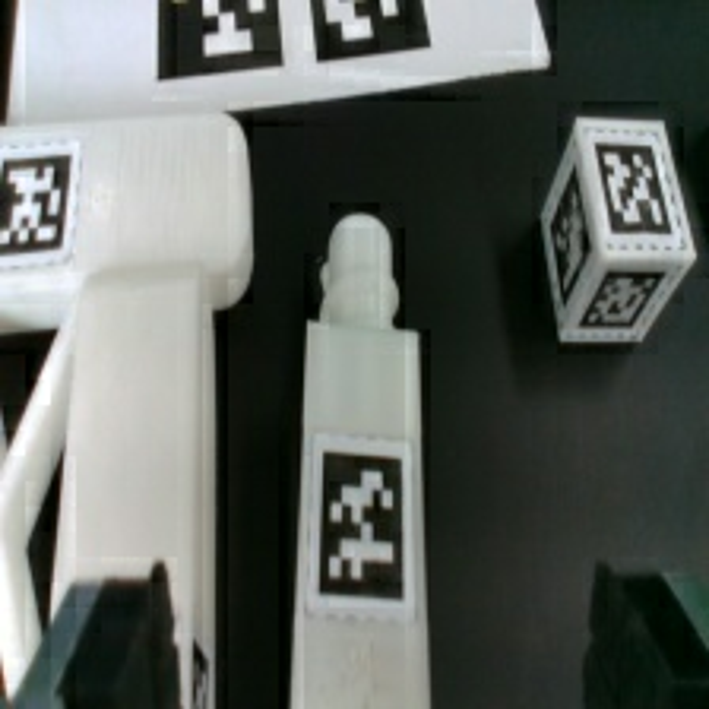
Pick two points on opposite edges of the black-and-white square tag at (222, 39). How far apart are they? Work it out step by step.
Physical size ≈ 4.7 cm
Edge pixels: (159, 39), (280, 39)
Size in the image = 280 − 159 = 121 px
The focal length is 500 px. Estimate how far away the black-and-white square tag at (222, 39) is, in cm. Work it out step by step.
Distance from the camera = focal length × physical size ÷ size in the image = 500 × 4.7 ÷ 121 = 19.4 cm
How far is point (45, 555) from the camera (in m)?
0.138
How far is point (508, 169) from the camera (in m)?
0.193
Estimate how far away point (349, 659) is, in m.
0.110
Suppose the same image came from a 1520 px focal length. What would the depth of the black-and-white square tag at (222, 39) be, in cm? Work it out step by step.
Distance from the camera = focal length × physical size ÷ size in the image = 1520 × 4.7 ÷ 121 = 59.0 cm
